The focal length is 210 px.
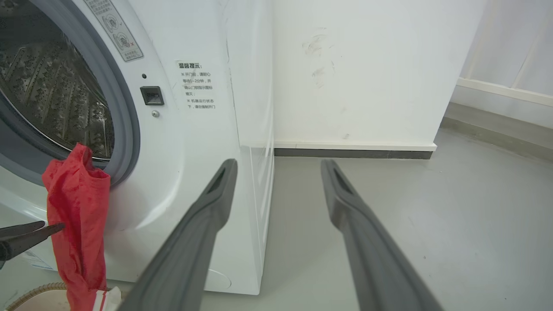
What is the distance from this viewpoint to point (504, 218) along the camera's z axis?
2.153 ft

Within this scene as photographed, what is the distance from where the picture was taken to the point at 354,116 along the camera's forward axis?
84.9 cm

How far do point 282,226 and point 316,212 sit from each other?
0.412ft

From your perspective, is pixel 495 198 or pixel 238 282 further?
pixel 495 198

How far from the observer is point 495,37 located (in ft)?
3.398

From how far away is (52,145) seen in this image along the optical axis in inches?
16.05

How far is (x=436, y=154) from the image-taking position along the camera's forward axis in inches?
37.85

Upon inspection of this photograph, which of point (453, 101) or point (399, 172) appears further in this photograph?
point (453, 101)

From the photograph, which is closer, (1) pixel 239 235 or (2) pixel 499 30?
(1) pixel 239 235

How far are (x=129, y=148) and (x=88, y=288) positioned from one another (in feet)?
0.810

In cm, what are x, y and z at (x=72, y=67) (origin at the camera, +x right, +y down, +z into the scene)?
(-58.6, -24.9, 59.1)

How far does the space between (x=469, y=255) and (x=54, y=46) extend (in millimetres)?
1262

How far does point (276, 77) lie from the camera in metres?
0.797

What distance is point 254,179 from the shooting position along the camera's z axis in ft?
1.165

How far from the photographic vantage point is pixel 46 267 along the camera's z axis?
509 millimetres

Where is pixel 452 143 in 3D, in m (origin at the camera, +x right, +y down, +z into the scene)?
(0.890, -0.049, 1.036)

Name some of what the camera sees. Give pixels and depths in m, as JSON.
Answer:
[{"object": "white wall", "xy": [354, 65], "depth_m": 0.754}, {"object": "grey seal", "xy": [129, 128], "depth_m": 0.272}, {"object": "holed steel drum", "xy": [52, 99], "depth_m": 0.528}]

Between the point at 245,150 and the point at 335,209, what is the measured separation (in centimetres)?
20.6
